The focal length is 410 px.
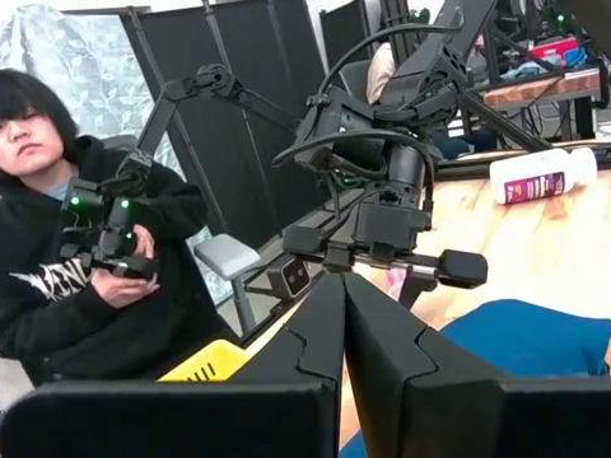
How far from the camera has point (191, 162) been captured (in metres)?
2.712

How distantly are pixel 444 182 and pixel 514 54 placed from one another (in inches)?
59.58

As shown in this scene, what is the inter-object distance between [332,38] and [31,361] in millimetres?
3396

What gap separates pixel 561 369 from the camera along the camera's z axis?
10.27 inches

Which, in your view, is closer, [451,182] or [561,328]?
[561,328]

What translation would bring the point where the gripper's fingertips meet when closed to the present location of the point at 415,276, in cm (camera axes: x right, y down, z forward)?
(9.1, 2.6, 27.6)

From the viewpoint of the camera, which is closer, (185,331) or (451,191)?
(451,191)

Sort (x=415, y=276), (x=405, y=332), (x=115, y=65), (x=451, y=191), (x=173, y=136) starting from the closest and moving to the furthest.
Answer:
(x=405, y=332) → (x=415, y=276) → (x=451, y=191) → (x=115, y=65) → (x=173, y=136)

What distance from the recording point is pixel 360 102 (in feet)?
1.314

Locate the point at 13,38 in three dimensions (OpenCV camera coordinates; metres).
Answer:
(-1.345, -0.877, 1.893)

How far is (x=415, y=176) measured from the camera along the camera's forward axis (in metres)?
0.399

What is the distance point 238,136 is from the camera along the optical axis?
3.029 metres

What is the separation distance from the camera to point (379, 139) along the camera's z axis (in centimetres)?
39.2

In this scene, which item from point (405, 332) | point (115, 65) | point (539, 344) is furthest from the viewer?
point (115, 65)

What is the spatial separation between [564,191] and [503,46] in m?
1.602

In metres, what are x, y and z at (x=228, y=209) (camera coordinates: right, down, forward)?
(-0.549, -0.142, 2.973)

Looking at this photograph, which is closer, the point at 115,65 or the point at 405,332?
the point at 405,332

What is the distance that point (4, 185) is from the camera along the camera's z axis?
0.854 m

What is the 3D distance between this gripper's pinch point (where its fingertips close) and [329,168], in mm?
275

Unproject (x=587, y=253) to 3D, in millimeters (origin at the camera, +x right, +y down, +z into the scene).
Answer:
(310, 27, 446)

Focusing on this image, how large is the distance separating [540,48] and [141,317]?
2.036 meters

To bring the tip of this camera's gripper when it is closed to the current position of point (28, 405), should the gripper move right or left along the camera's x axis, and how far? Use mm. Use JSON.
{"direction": "left", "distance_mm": 34}

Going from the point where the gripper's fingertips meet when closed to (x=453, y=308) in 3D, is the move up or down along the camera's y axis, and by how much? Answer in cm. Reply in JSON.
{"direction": "down", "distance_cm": 6.5}

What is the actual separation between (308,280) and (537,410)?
51.8cm

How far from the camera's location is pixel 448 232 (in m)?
0.597

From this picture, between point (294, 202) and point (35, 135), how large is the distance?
2.656m

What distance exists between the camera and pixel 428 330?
7.3 cm
